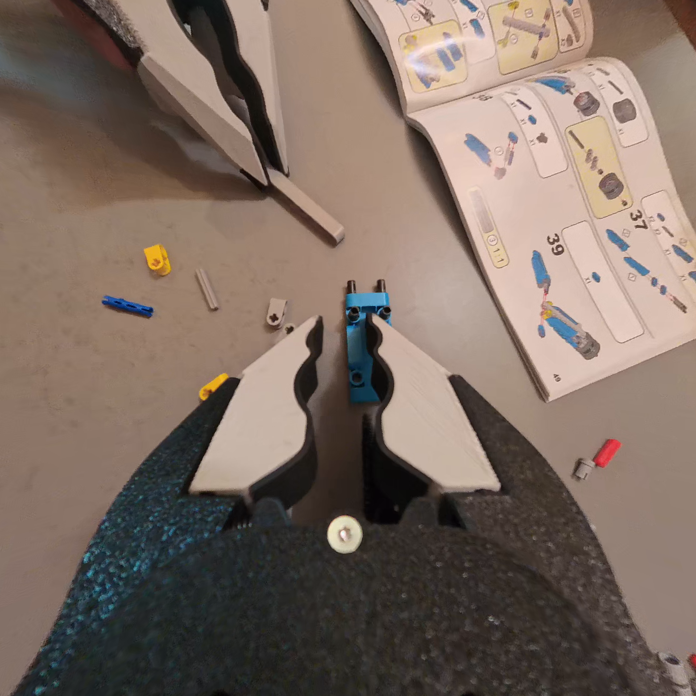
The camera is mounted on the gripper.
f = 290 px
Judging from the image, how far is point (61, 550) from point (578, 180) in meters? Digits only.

0.327

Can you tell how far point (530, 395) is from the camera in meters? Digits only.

0.155

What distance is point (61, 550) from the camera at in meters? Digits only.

0.135

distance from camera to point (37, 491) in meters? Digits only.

0.139

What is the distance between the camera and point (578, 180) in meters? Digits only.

0.167

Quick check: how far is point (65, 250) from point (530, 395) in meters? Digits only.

0.262

